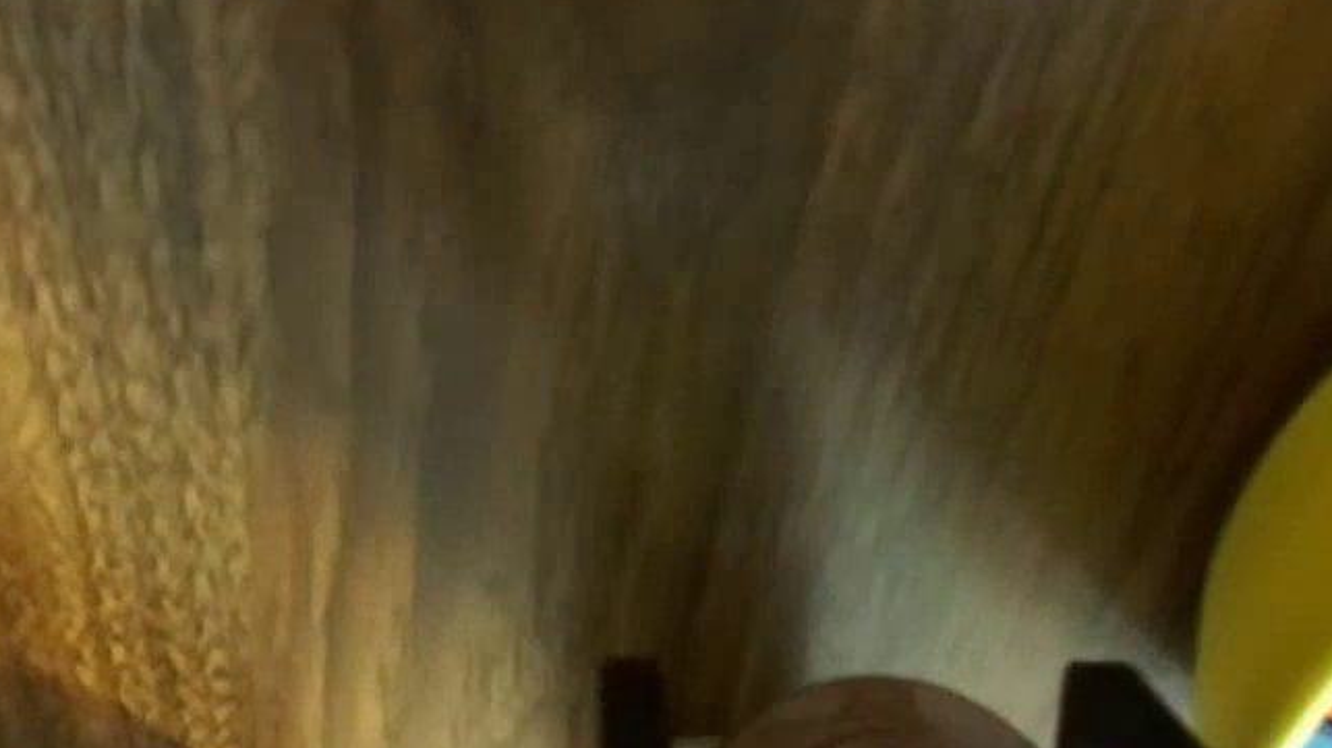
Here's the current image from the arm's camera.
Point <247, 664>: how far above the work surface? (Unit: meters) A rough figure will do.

0.00 metres

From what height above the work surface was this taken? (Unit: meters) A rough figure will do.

0.17 metres

